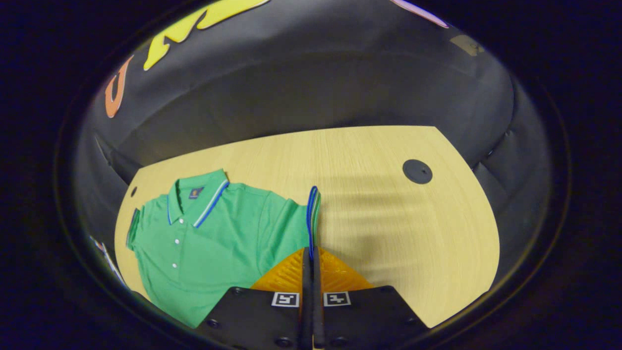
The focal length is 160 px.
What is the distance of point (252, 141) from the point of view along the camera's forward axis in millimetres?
324

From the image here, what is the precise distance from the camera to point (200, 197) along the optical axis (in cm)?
21.9

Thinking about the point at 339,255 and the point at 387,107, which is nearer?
the point at 339,255

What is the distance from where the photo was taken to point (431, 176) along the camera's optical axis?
0.635 ft

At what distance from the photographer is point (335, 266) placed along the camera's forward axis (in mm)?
100

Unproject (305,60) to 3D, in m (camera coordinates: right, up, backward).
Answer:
(-0.009, 0.211, -0.192)

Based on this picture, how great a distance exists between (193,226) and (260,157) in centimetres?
18.2

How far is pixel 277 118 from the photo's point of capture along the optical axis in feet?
0.979

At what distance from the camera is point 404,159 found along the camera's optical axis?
226mm

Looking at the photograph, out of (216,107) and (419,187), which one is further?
(216,107)

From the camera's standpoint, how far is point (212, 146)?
346mm

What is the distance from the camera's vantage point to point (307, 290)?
7.0 cm

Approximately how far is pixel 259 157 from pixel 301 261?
220 mm

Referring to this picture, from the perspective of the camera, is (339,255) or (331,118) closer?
(339,255)

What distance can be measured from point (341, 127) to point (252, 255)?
30.7 cm

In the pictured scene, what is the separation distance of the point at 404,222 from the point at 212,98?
39.7 cm

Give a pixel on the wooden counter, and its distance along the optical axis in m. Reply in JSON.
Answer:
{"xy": [388, 205], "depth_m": 0.179}

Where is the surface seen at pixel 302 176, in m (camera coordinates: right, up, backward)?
(-0.012, -0.002, -0.233)
